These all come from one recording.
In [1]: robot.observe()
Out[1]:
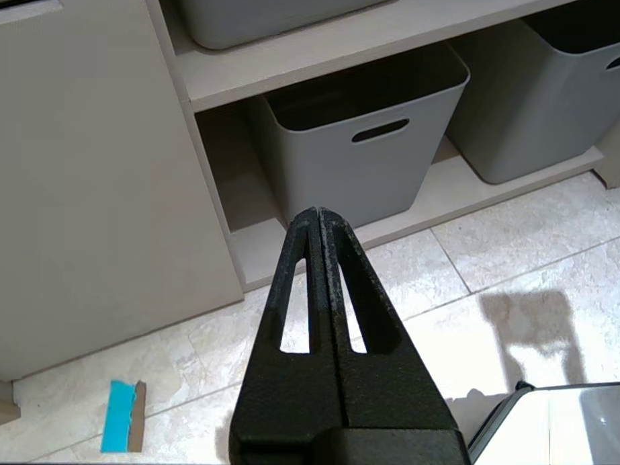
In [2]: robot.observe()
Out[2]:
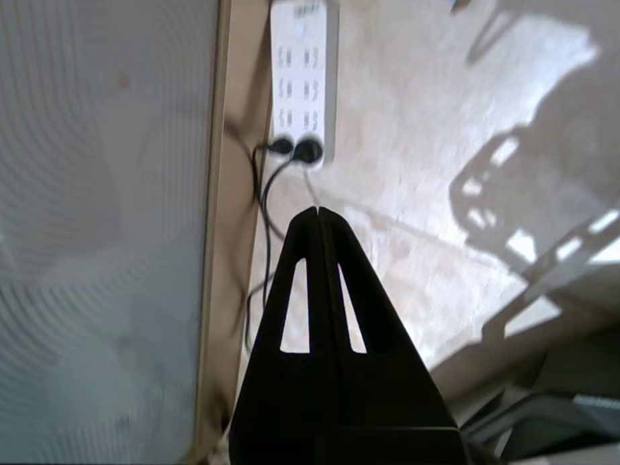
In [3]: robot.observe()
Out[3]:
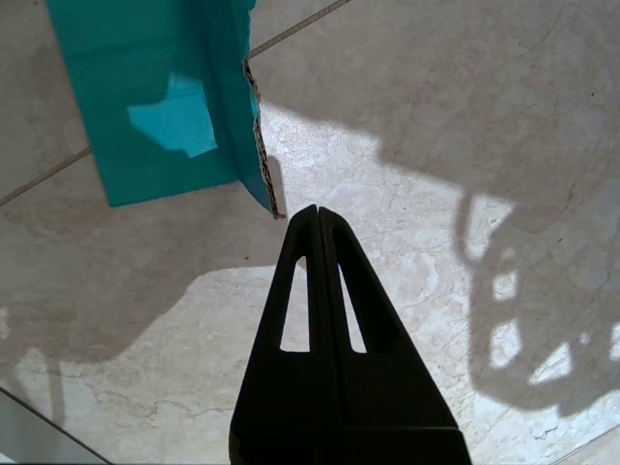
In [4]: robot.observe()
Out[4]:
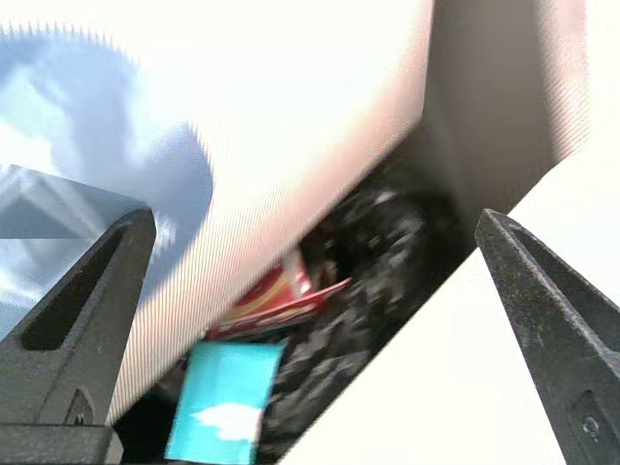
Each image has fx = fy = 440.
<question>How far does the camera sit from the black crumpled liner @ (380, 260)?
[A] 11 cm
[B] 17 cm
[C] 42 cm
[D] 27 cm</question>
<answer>D</answer>
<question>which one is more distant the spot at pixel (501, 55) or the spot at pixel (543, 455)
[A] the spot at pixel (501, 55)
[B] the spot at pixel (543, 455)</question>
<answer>B</answer>
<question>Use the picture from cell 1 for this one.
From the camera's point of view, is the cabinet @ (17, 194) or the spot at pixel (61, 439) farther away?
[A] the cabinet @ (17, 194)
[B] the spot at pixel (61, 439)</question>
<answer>B</answer>
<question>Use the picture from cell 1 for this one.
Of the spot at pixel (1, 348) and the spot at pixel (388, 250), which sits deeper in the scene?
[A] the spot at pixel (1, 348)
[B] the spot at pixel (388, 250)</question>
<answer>B</answer>
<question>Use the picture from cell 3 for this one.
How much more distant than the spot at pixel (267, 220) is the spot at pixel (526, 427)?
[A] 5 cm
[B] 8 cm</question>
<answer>B</answer>
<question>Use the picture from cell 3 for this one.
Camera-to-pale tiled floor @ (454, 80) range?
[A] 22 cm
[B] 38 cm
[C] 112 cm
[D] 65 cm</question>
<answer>A</answer>
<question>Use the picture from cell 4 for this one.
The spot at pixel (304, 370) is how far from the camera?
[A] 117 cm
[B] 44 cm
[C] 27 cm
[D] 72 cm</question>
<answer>C</answer>
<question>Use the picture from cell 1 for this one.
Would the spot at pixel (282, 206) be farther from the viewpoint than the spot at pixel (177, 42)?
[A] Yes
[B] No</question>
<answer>A</answer>
